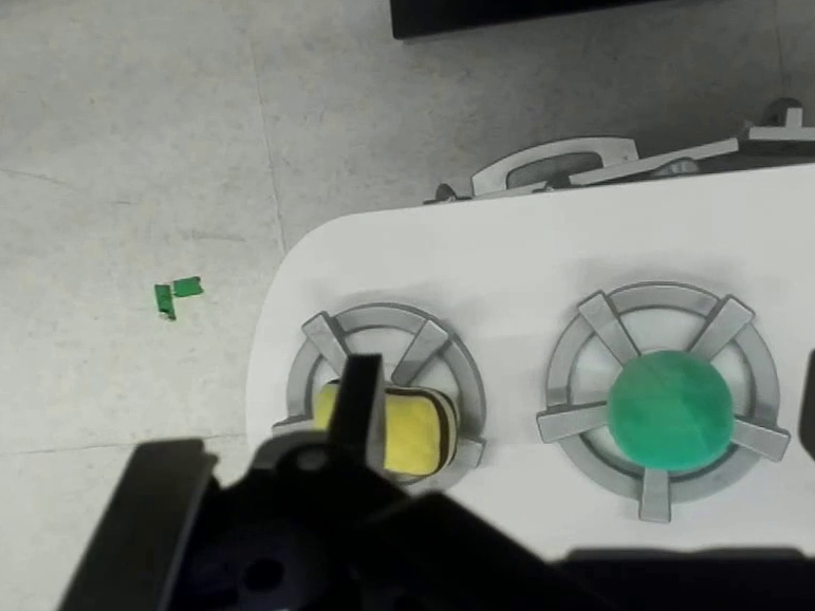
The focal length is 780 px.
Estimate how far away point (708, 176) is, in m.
0.461
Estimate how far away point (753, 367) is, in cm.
46.0
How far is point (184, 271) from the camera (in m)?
1.067
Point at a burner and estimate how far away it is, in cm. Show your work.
Position in the image: (653, 317)
Edges: (601, 292), (712, 493)
Size in pixels = sqrt((712 - 601)^2 + (493 - 292)^2) = 230 px
Actual size ≈ 13.9 cm
Depth = focal length * actual size / size in pixels = 780 * 13.9 / 230 = 47.1 cm
